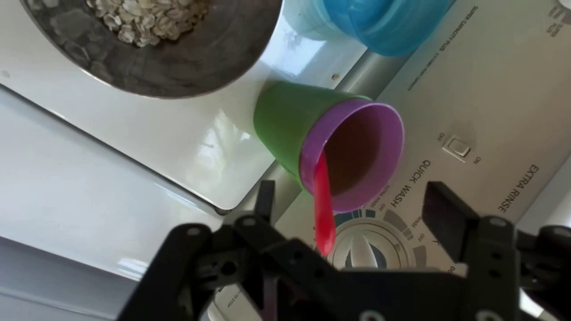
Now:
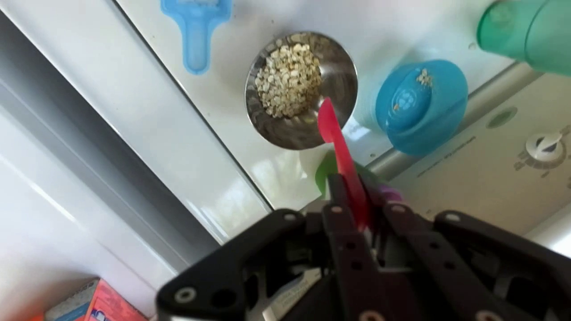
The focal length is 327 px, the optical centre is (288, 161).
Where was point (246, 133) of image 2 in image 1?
[108, 93]
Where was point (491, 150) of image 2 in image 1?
[507, 17]
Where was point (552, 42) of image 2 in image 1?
out of view
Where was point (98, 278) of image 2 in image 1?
out of view
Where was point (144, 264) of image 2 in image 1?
out of view
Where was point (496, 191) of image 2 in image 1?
[533, 76]
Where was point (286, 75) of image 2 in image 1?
out of view
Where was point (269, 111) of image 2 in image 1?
[126, 36]
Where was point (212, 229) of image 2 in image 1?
[118, 266]
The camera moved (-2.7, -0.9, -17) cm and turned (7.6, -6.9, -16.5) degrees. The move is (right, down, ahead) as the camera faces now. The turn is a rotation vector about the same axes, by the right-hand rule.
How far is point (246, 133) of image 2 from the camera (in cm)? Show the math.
Same point in image 1: (108, 93)
Lens distortion: small
Without the rotation = (108, 93) rotated by (-7.6, 6.9, 16.5) degrees = (178, 100)
Parallax in x = 178 - 246 = -68 px
Pixels from centre = 178 - 288 = -110 px
Depth = (focal length × move right - pixels from centre × move ahead) / parallax = (327 × (-2.7) - (-110) × (-17)) / (-68) = (-882.9 - 1870) / (-68) = -2752.9 / (-68) = 40.5 cm
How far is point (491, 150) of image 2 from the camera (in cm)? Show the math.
Same point in image 1: (507, 17)
Lens distortion: small
Without the rotation = (507, 17) rotated by (-7.6, 6.9, 16.5) degrees = (588, 131)
Parallax in x = 588 - 491 = 97 px
Pixels from centre = 588 - 288 = 300 px
Depth = (focal length × move right - pixels from centre × move ahead) / parallax = (327 × (-2.7) - 300 × (-17)) / 97 = (-882.9 - (-5100)) / 97 = 4217.1 / 97 = 43.5 cm
